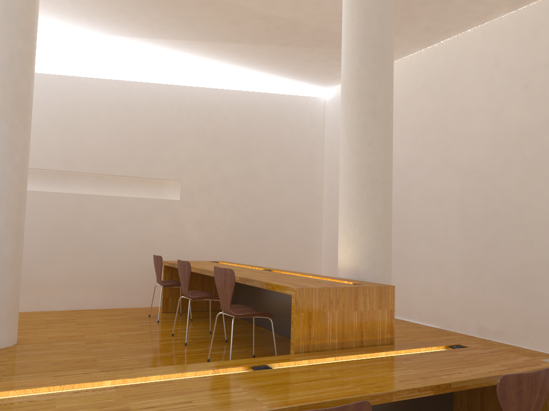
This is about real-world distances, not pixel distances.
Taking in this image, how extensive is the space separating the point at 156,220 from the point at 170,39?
2.23 meters

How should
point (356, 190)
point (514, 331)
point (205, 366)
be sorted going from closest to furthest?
point (205, 366)
point (356, 190)
point (514, 331)

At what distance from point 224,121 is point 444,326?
3.83m

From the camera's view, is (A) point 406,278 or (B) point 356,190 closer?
(B) point 356,190

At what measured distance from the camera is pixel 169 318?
5.20m

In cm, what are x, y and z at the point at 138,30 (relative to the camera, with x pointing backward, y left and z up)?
(-539, 154, 199)

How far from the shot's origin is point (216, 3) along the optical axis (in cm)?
472

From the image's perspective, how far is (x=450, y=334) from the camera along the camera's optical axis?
15.5 ft

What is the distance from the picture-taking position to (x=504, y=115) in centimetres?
453

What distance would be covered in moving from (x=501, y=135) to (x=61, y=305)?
16.7 feet

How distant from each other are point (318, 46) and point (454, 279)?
3046mm

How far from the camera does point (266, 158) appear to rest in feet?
22.5

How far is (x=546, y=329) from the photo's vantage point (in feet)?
13.3

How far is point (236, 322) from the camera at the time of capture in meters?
5.05

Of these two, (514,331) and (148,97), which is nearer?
(514,331)

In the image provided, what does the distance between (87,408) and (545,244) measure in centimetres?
383

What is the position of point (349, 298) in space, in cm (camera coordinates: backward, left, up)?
(-299, -47, -59)

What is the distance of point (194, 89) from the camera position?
6.43m

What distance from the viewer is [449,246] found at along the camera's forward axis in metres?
5.04

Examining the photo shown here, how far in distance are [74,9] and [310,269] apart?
4528 millimetres

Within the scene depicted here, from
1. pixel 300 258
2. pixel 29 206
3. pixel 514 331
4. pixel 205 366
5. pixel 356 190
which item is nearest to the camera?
pixel 205 366

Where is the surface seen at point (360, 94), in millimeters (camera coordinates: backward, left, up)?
(-3750, -674, 877)

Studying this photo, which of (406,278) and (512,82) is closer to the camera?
(512,82)
